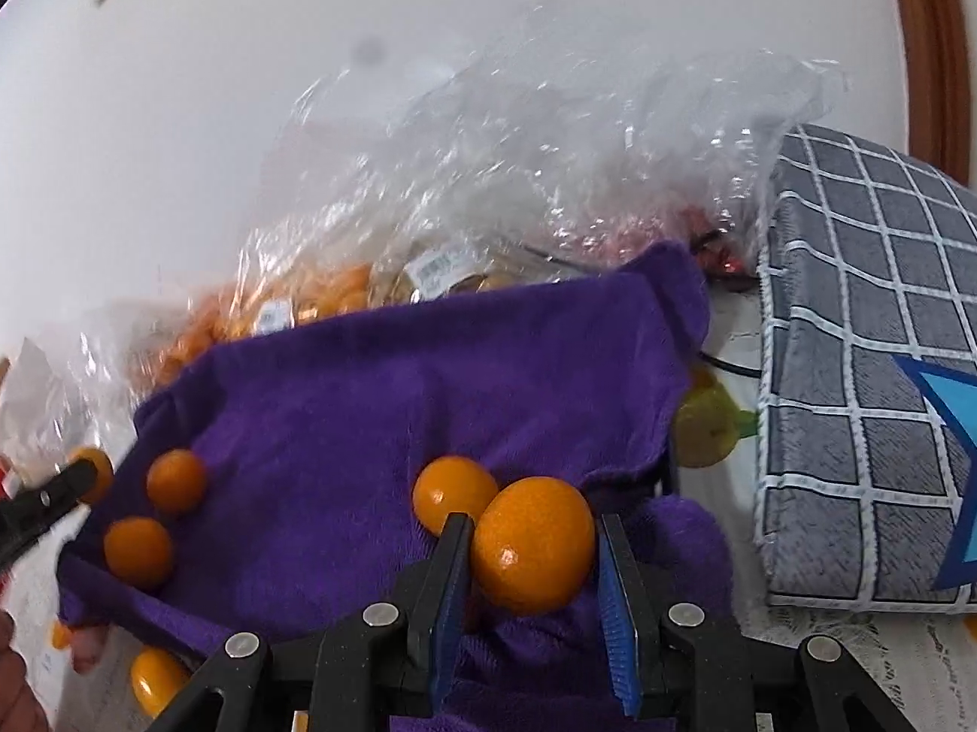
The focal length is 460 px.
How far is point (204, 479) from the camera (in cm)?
22.0
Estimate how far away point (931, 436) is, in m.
0.133
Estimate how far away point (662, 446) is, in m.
0.151
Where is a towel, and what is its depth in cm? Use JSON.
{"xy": [313, 428], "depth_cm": 24.9}
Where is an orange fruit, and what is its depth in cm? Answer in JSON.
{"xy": [534, 536], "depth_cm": 10.1}
